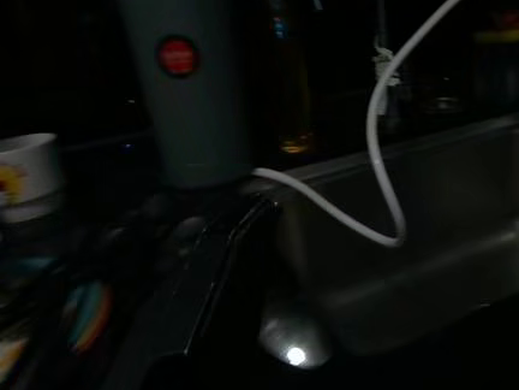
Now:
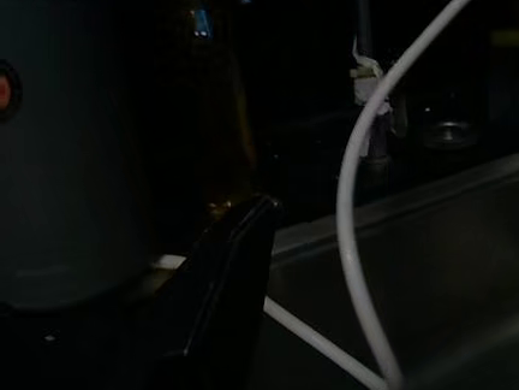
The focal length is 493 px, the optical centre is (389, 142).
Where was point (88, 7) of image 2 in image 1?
[230, 14]
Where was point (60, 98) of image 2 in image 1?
[216, 64]
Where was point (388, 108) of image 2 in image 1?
[397, 82]
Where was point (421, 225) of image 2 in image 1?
[421, 161]
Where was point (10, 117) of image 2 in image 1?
[192, 73]
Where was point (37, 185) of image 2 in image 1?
[201, 113]
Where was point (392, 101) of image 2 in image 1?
[401, 79]
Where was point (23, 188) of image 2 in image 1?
[194, 114]
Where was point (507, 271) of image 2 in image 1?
[485, 201]
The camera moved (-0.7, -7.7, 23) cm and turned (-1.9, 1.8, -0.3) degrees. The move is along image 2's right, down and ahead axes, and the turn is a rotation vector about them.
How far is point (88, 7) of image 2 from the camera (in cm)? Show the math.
In image 1: (230, 14)
Lens distortion: small
Corrected for the turn = (230, 14) rotated by (1.9, -1.8, 0.3) degrees = (212, -6)
Parallax in x = 212 - 88 = 124 px
Pixels from centre = 212 - 389 = -177 px
Depth = (focal length * move right - pixels from centre * move ahead) / parallax = (493 * (-0.7) - (-177) * 23) / 124 = (-345.1 - (-4071)) / 124 = 3725.9 / 124 = 30.0 cm
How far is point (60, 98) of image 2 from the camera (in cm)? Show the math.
In image 1: (216, 64)
Lens distortion: small
Corrected for the turn = (216, 64) rotated by (1.9, -1.8, 0.3) degrees = (198, 45)
Parallax in x = 198 - 60 = 138 px
Pixels from centre = 198 - 389 = -191 px
Depth = (focal length * move right - pixels from centre * move ahead) / parallax = (493 * (-0.7) - (-191) * 23) / 138 = (-345.1 - (-4393)) / 138 = 4047.9 / 138 = 29.3 cm
